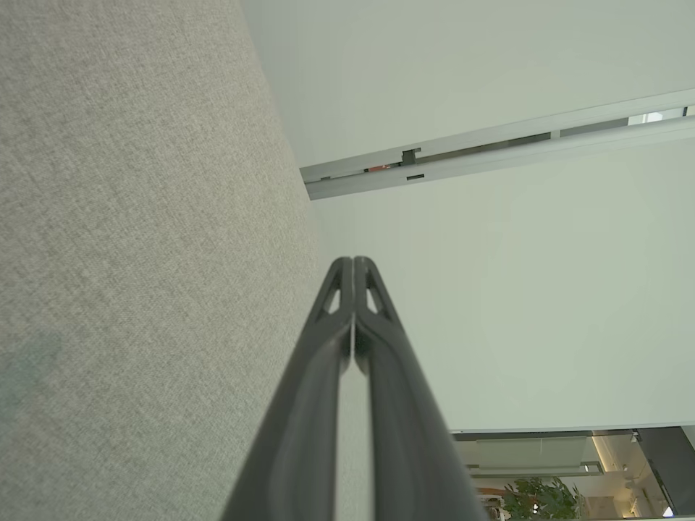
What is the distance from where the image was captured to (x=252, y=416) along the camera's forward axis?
0.788 feet

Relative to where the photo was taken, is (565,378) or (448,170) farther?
(565,378)

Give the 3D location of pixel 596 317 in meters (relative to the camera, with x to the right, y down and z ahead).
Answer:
(0.557, 0.126, 0.781)

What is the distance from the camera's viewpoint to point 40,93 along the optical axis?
130mm

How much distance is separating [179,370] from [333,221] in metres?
0.60

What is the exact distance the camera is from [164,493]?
0.557 ft

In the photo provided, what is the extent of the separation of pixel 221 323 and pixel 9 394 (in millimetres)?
113

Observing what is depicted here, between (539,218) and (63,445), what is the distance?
2.411ft

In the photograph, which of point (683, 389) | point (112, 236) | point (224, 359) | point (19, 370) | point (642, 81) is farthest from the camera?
point (683, 389)

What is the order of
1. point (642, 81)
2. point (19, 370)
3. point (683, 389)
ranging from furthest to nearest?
point (683, 389) → point (642, 81) → point (19, 370)

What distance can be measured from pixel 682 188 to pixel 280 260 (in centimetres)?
71.9

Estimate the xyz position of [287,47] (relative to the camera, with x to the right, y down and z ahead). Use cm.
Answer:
(-9.8, -35.3, 56.3)

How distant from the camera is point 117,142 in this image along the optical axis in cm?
16.3

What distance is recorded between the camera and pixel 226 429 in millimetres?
216

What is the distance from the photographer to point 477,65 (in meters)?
0.54

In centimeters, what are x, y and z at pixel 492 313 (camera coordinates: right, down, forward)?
(34.0, 12.2, 82.4)

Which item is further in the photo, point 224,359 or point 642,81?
point 642,81

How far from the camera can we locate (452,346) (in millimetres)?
915

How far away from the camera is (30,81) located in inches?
5.00

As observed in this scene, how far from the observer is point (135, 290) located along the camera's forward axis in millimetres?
165

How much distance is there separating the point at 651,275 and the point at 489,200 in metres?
0.37

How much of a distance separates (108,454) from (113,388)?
0.089 ft

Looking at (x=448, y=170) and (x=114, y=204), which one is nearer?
(x=114, y=204)
